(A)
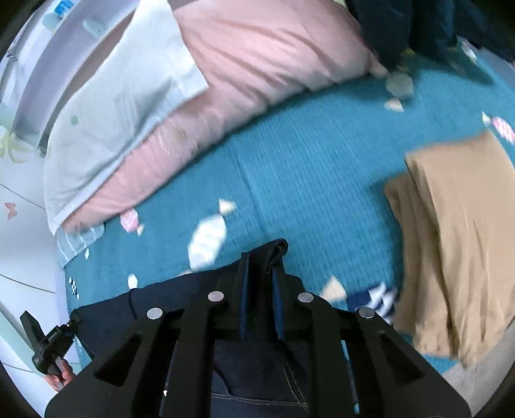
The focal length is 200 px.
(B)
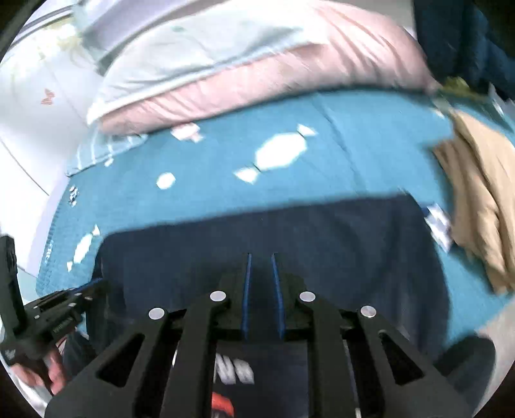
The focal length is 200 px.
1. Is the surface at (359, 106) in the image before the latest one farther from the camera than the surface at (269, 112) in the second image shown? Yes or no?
no
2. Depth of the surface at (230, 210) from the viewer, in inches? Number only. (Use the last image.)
10.8
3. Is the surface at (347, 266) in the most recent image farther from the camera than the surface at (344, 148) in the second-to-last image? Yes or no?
no
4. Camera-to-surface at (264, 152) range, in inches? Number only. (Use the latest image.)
12.9
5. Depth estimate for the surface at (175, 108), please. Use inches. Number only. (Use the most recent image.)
17.5
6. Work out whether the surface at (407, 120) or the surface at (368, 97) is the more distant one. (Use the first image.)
surface at (368, 97)
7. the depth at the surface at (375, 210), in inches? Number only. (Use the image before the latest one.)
9.4
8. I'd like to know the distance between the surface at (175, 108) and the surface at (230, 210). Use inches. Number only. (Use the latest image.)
14.4
